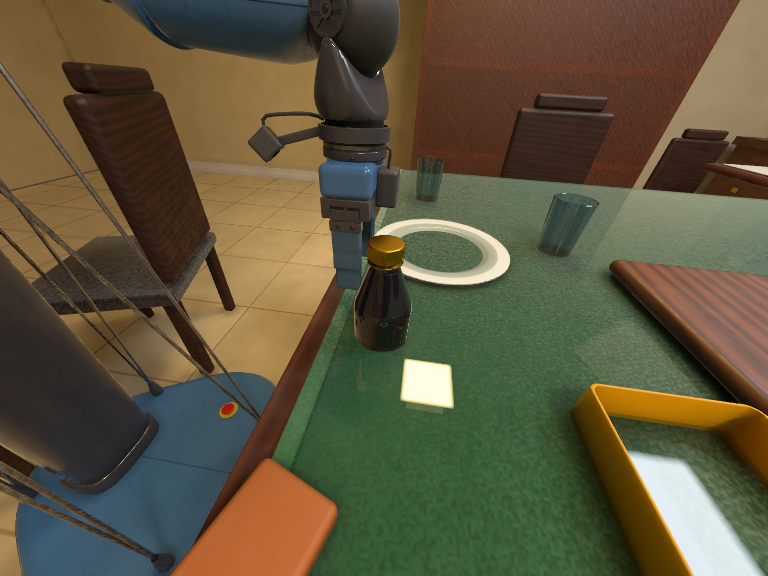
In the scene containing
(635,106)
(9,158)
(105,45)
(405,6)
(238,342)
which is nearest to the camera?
(238,342)

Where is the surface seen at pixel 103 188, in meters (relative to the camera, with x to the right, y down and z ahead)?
(-3.080, -1.093, 2.990)

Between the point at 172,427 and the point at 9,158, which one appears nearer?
the point at 172,427

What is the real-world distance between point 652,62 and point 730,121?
188.9 centimetres

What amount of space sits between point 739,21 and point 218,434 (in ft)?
15.11

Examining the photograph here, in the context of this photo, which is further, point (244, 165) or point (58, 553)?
point (244, 165)

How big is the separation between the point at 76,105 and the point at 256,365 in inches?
38.81

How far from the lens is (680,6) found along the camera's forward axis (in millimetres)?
1617

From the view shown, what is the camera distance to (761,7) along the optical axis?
2.23 meters

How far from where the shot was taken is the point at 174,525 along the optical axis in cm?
57.6

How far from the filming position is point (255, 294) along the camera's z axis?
1.64 m

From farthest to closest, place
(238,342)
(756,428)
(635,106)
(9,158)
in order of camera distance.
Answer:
(9,158), (635,106), (238,342), (756,428)

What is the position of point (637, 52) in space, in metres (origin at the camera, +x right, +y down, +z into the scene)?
(1.631, -1.516, 1.752)

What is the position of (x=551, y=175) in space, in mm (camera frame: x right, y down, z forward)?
(894, -601, 1454)

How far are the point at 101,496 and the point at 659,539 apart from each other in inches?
38.06

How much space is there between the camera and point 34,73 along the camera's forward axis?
2.90 m

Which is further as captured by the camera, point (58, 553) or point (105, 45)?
point (105, 45)

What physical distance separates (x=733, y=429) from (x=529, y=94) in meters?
2.39

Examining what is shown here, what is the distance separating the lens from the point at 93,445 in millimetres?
573

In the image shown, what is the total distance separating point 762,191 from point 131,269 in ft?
15.00

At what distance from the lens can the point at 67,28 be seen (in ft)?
9.81

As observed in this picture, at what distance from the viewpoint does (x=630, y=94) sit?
6.149ft

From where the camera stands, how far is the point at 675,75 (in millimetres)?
1789
